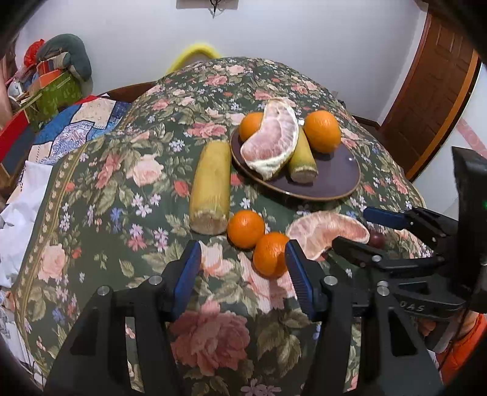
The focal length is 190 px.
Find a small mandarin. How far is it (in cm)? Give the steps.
Location: (246, 227)
Edge pixels: (233, 243), (257, 214)
Apparent size = sqrt((257 - 233)^2 + (243 - 214)^2) = 38 px
Physical size: about 3.3 cm
Depth = focal length * physical size / apparent size = 190 * 3.3 / 38 = 16.5 cm
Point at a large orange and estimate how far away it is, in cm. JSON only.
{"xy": [322, 128], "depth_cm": 23.4}
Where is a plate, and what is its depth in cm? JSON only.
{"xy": [337, 179], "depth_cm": 23.4}
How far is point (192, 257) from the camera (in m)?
0.099
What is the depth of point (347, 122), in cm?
41.4
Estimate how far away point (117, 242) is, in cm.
13.4
